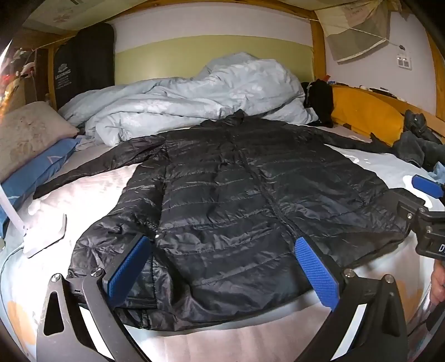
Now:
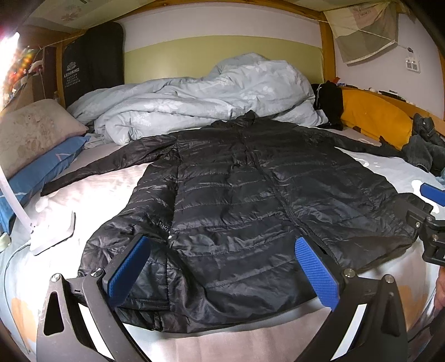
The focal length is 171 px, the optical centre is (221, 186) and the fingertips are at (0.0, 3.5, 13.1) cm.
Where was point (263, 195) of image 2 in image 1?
[249, 193]
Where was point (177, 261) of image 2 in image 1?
[162, 259]
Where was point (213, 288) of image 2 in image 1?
[199, 286]
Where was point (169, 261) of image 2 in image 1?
[155, 259]
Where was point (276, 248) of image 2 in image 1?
[261, 245]
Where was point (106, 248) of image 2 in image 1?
[94, 248]
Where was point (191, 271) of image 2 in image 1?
[177, 269]
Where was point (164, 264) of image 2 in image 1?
[150, 262]
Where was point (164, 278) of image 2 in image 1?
[150, 276]
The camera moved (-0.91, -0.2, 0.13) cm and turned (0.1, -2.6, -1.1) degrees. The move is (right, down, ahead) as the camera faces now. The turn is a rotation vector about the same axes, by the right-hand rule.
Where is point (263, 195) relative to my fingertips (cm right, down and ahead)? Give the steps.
Same point in image 1: (249, 193)
Lens distortion: small
Without the rotation = (249, 193) rotated by (-0.1, 2.6, 1.1) degrees = (257, 194)
Parallax in x = 257 - 263 = -6 px, too small to triangulate
Depth ~ 27.3 cm
Right of the camera = (x - centre x) * depth / focal length = (263 - 221) * 27.3 / 171 = 6.7 cm
Down from the camera = (y - centre y) * depth / focal length = (195 - 186) * 27.3 / 171 = 1.4 cm
Offset = (right, down, depth) - fingertips = (6.7, 1.4, 27.3) - (0.0, 3.5, 13.1) = (6.7, -2.1, 14.2) cm
Between the fingers? no
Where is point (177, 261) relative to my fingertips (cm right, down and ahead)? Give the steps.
Same point in image 1: (162, 259)
Lens distortion: too large to triangulate
Depth ~ 16.3 cm
Right of the camera ~ -4.7 cm
Down from the camera ~ 7.9 cm
Offset = (right, down, depth) - fingertips = (-4.7, 7.9, 16.3) - (0.0, 3.5, 13.1) = (-4.7, 4.4, 3.2) cm
Between the fingers? no
